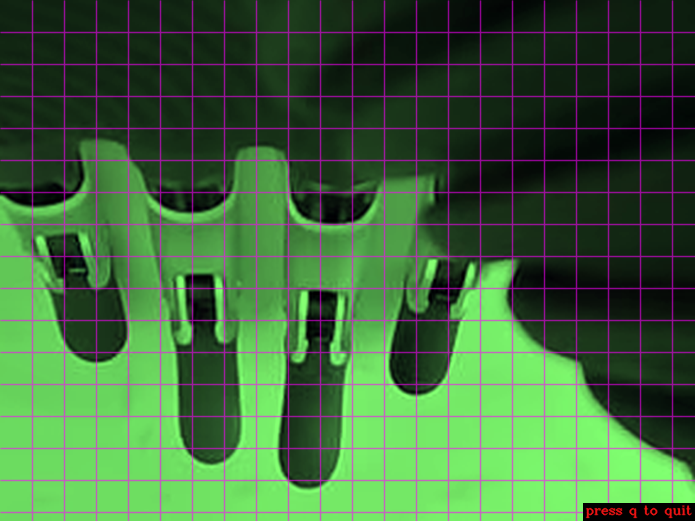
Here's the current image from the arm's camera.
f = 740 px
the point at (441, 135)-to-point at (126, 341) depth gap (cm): 10.9
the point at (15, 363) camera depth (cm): 18.2
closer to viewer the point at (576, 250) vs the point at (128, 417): point at (576, 250)
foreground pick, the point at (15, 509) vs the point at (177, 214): point at (177, 214)
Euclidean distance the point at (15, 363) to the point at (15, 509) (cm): 8.7
